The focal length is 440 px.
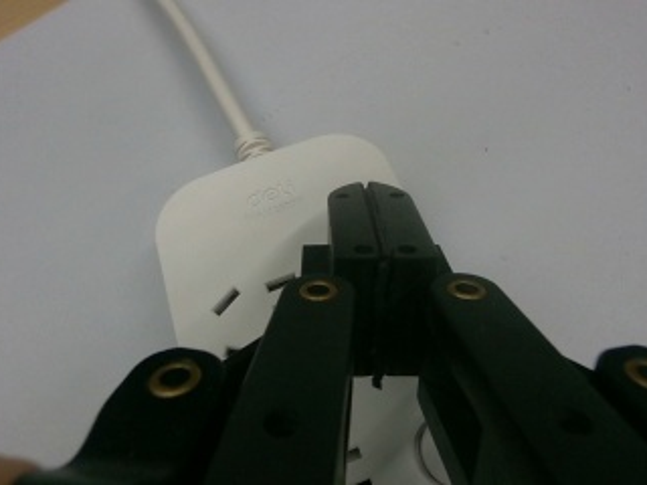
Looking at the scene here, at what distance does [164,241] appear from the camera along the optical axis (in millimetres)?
120

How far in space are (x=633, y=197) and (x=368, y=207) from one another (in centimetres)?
10.7

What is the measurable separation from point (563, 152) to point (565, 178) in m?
0.012

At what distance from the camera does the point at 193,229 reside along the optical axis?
12.1 centimetres

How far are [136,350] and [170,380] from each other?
0.090 metres

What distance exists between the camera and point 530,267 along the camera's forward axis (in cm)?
13.9

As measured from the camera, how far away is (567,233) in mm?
143

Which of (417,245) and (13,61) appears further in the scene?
(13,61)

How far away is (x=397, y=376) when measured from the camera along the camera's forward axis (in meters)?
0.086

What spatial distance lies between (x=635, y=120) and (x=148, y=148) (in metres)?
0.187

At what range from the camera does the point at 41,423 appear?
0.135 metres

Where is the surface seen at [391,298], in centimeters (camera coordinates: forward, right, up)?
(8.3, 1.3, -1.1)

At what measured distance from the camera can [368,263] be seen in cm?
8.2

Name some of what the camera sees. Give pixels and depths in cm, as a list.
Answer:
- power strip (233, 215): 12.2 cm

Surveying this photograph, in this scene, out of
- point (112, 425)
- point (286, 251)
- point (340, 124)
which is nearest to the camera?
point (112, 425)

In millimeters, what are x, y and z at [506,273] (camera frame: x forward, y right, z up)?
(139, 59, -10)

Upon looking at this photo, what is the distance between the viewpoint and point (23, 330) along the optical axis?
148 mm

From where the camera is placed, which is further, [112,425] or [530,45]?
[530,45]
